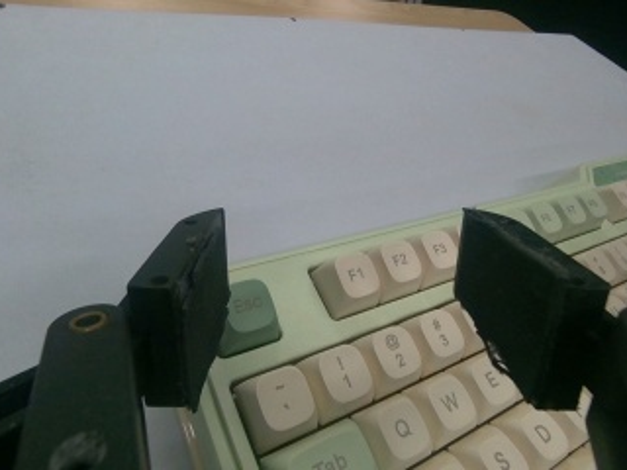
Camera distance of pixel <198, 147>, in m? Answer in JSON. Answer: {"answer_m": 0.213}
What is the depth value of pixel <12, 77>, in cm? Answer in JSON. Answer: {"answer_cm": 20.8}
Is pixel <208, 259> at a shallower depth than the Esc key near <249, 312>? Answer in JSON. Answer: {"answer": true}
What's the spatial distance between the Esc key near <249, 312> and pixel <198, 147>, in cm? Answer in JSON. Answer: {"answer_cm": 12.3}
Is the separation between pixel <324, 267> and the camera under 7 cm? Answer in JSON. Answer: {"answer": false}
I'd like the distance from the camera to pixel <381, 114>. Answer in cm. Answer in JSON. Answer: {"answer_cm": 28.4}
